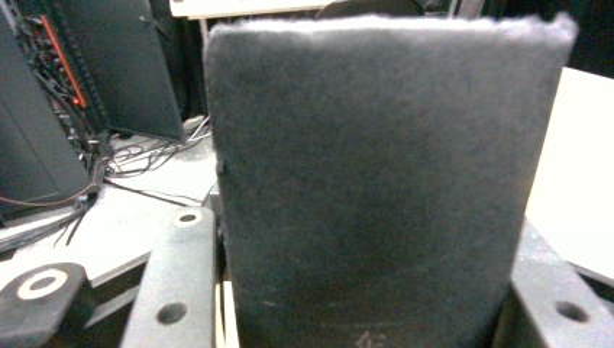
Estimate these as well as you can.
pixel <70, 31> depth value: 1.48 meters
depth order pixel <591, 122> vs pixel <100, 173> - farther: pixel <100, 173>
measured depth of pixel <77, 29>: 1.45 meters
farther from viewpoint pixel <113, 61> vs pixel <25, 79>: pixel <113, 61>
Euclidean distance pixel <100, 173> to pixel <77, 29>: 0.68 meters
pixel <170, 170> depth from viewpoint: 1.55 meters
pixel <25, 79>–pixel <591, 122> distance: 1.49 meters
